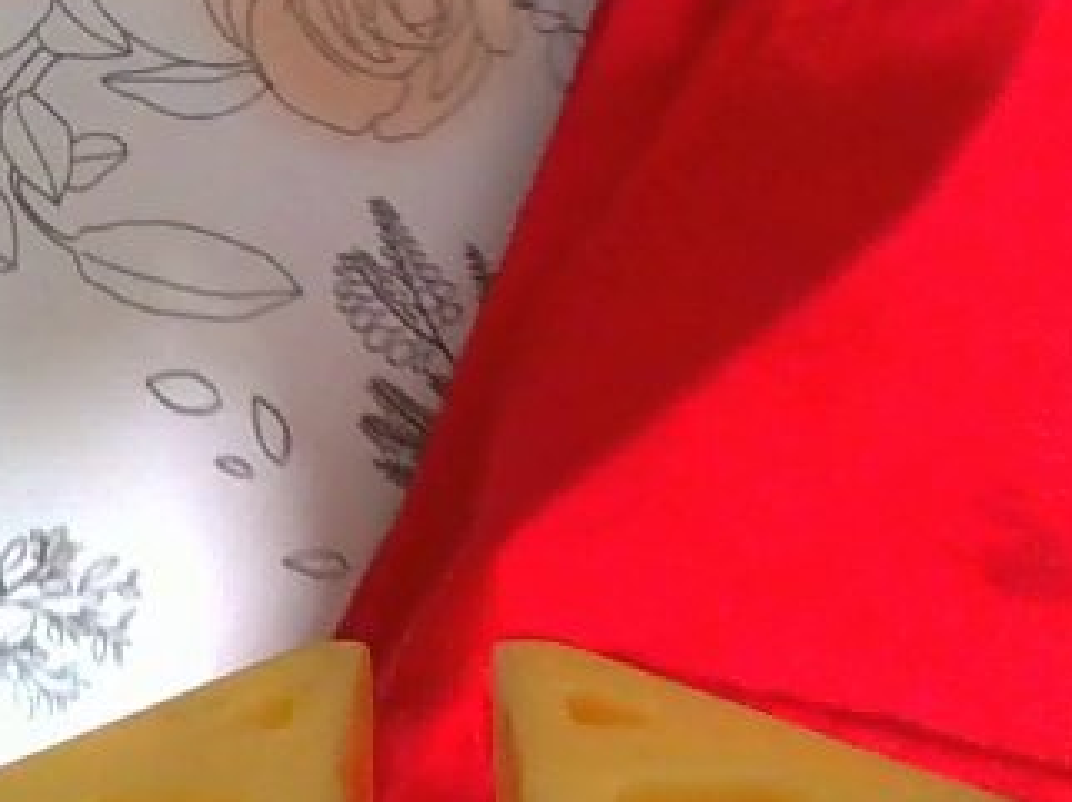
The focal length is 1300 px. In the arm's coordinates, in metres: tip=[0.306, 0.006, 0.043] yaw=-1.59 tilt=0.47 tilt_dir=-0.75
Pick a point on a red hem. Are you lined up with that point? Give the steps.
Red hem: at (434, 753)
Spot straight below the gripper: (325, 552)
Error right in the picture: about 0.006 m
Error up in the picture: about -0.016 m
Picture right, in the arm's axes = (cos(yaw), sin(yaw)) = (cos(-1.59), sin(-1.59)) = (-0.019, -1.000)
Picture up, in the arm's axes = (-sin(yaw), cos(yaw)) = (1.000, -0.019)
Move = error right * picture right + error up * picture up = 0.006 * (-0.019, -1.000) + (-0.016) * (1.000, -0.019) = (-0.016, -0.006) m
Target = tip + move = (0.306, 0.006) + (-0.016, -0.006) = (0.290, 0.000) m
Length of the move = sqrt((-0.016)^2 + (-0.006)^2) = 0.017 m
Lined up (within 0.02 m)? 0.017 < 0.02, so yes
